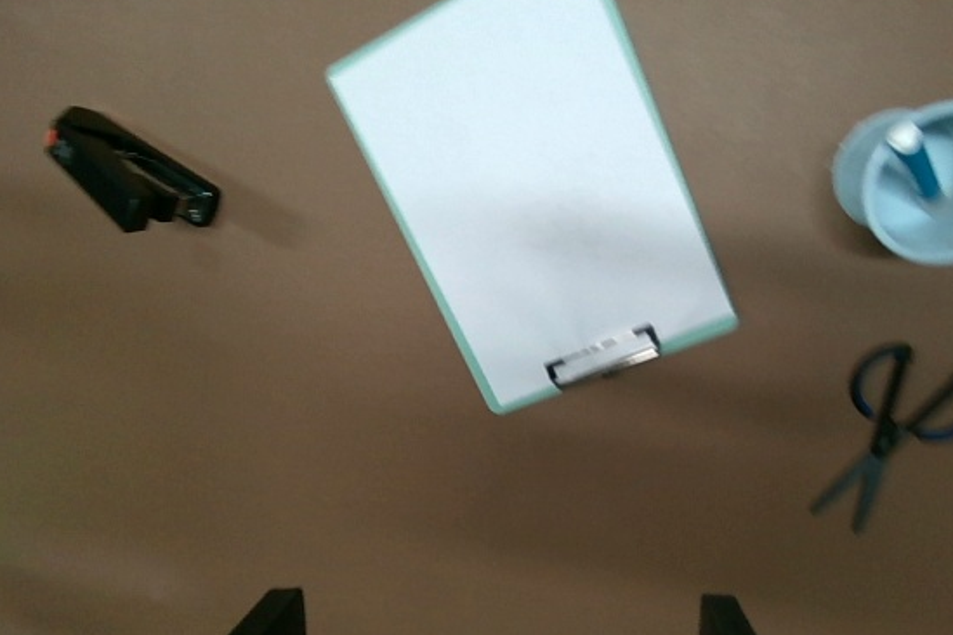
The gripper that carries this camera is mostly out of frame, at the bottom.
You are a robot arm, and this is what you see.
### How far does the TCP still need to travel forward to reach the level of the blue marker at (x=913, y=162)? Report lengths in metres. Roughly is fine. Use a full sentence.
Measured along the approach axis, the fingertips are short of the blue marker at (x=913, y=162) by 0.24 metres.

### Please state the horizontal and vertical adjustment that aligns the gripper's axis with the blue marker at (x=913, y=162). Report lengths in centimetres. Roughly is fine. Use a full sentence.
To line the gripper up with the blue marker at (x=913, y=162) in its own frame, it should move 22 centimetres to the right and 15 centimetres up.

